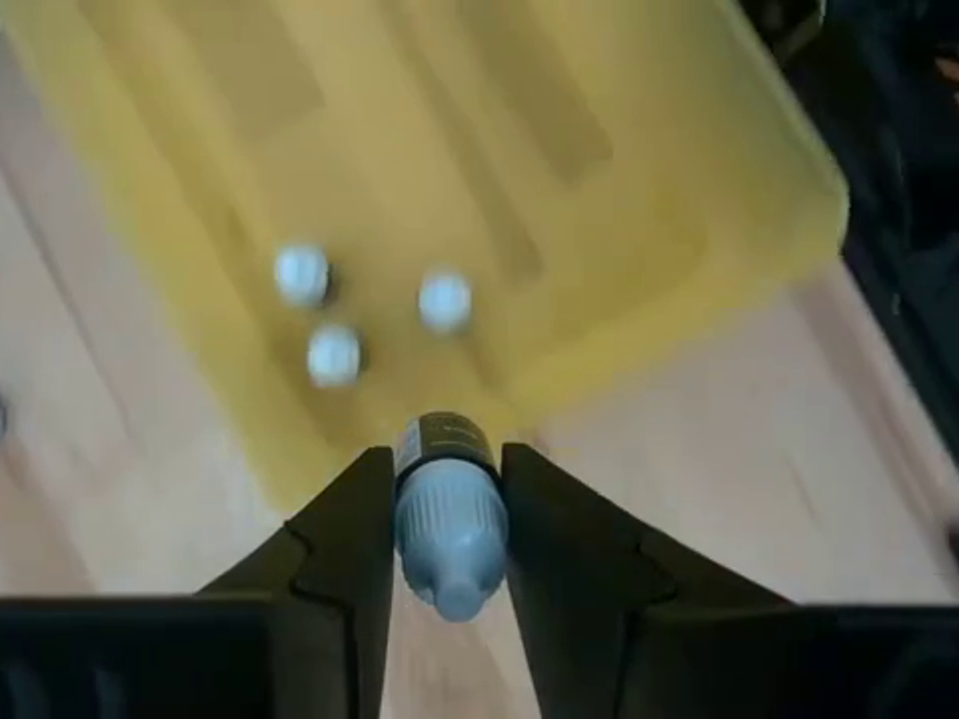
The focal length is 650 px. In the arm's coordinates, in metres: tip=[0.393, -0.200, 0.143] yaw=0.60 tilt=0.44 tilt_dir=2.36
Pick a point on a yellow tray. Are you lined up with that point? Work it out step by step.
Yellow tray: at (560, 146)
Spot straight below the gripper: (454, 478)
Gap right in the image ~ 0.041 m
Gap up in the image ~ 0.115 m
Image right, in the arm's axes = (cos(yaw), sin(yaw)) = (cos(0.60), sin(0.60)) = (0.825, 0.565)
Image up, in the arm's axes = (-sin(yaw), cos(yaw)) = (-0.565, 0.825)
Move = gap right * image right + gap up * image up = 0.041 * (0.825, 0.565) + 0.115 * (-0.565, 0.825) = (-0.031, 0.118) m
Goal = tip + move = (0.393, -0.200) + (-0.031, 0.118) = (0.362, -0.082) m
Distance to move = sqrt((-0.031)**2 + 0.118**2) = 0.122 m
Lined up (within 0.02 m)? 0.122 >= 0.02, so no
